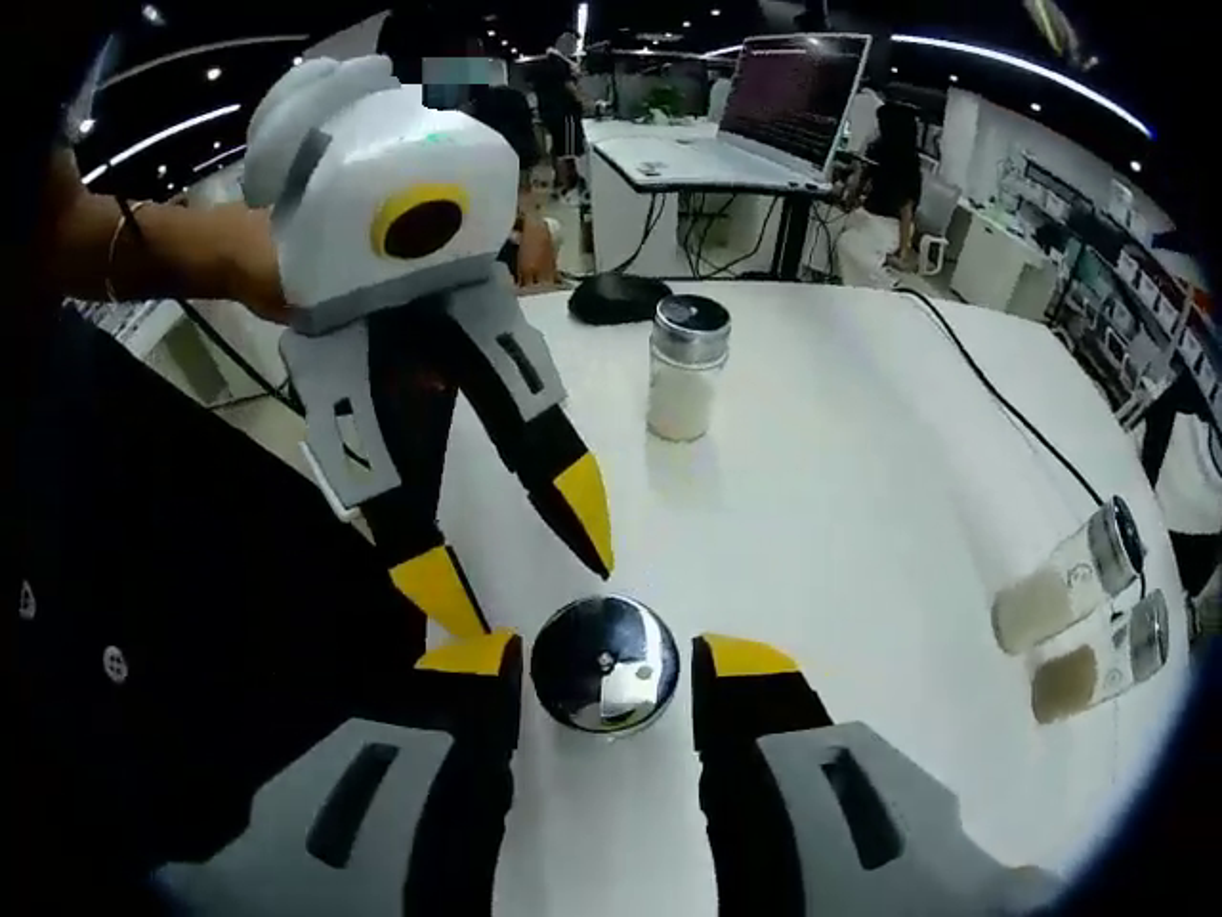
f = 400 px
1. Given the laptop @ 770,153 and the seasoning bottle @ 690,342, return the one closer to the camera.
seasoning bottle
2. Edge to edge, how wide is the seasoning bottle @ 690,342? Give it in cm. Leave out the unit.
3.9
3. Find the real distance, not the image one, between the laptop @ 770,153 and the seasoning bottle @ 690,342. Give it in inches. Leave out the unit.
19.2
